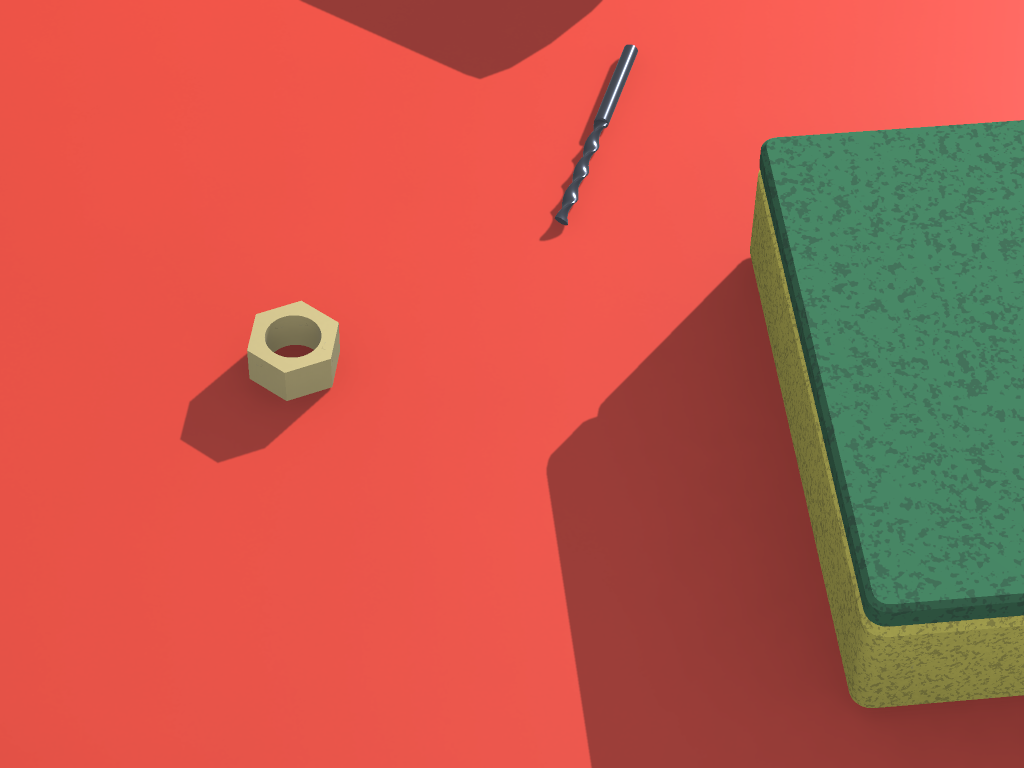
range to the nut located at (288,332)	56 centimetres
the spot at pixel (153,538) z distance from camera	53 centimetres
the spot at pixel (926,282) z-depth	53 centimetres
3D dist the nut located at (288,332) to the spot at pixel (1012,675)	15 centimetres
